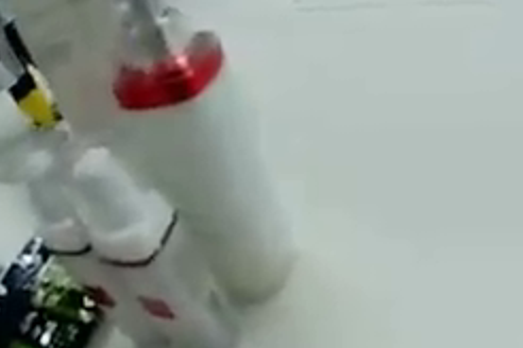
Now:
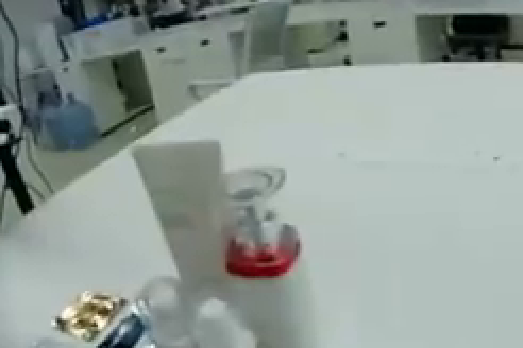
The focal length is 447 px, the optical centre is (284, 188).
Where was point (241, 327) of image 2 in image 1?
[140, 187]
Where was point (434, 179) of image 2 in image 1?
[405, 17]
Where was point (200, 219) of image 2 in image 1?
[84, 42]
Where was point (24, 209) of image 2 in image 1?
out of view
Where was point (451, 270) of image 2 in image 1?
[439, 110]
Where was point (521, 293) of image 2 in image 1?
out of view
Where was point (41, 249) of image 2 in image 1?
out of view
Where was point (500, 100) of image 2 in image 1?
out of view
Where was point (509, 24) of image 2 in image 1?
out of view
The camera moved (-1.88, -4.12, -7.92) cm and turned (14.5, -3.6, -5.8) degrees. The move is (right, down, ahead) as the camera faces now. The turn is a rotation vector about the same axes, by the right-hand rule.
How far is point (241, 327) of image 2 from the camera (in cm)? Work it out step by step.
Match in image 1: (140, 187)
Lens distortion: too large to triangulate
Estimated depth: about 22.5 cm
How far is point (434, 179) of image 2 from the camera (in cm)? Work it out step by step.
Match in image 1: (405, 17)
Lens distortion: too large to triangulate
Estimated depth: about 53.5 cm
